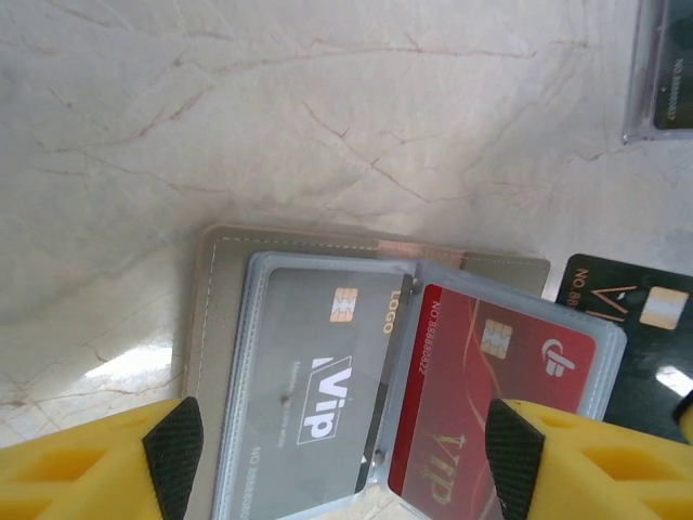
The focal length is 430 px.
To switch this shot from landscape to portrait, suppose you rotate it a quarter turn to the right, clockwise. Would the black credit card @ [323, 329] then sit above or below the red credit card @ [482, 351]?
Above.

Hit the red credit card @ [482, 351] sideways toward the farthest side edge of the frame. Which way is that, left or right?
Left.

